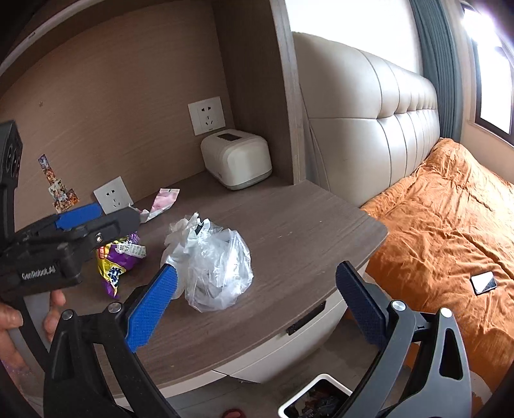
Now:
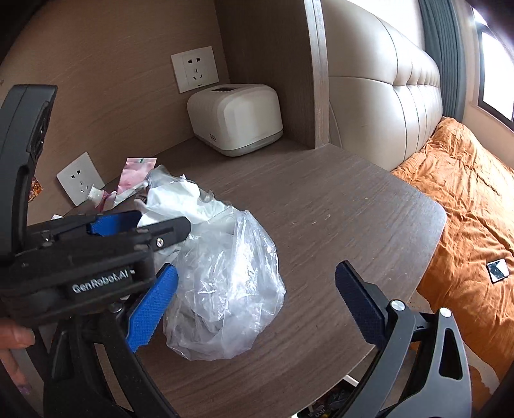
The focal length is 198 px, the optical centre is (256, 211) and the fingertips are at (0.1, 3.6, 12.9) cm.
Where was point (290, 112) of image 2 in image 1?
[277, 155]
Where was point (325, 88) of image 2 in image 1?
[301, 139]
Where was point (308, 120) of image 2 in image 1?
[290, 162]
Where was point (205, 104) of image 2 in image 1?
[214, 148]
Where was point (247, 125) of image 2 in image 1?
[243, 167]
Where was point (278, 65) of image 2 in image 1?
[267, 119]
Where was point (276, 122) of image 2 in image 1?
[265, 164]
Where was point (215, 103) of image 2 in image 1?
[221, 149]
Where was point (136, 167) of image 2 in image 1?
[165, 195]
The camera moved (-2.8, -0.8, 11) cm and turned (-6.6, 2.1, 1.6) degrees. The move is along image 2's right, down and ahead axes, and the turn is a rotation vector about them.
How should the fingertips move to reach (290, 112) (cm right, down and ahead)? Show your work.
Same point in image 1: (277, 155)
Lens distortion: too large to triangulate
Depth by eye ≈ 26.8 cm
Right of the camera ≈ 5.1 cm
Down from the camera ≈ -15.0 cm
Offset = (right, down, depth) - fingertips = (5.1, -15.0, 26.8) - (0.1, 3.6, 12.9) = (5.0, -18.6, 13.9) cm
Would the fingertips close on that exact spot? no
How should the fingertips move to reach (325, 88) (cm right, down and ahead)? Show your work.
Same point in image 1: (301, 139)
Lens distortion: too large to triangulate
Depth by eye ≈ 21.9 cm
Right of the camera ≈ 9.4 cm
Down from the camera ≈ -16.7 cm
Offset = (right, down, depth) - fingertips = (9.4, -16.7, 21.9) - (0.1, 3.6, 12.9) = (9.3, -20.3, 9.0) cm
Would the fingertips close on that exact spot? no
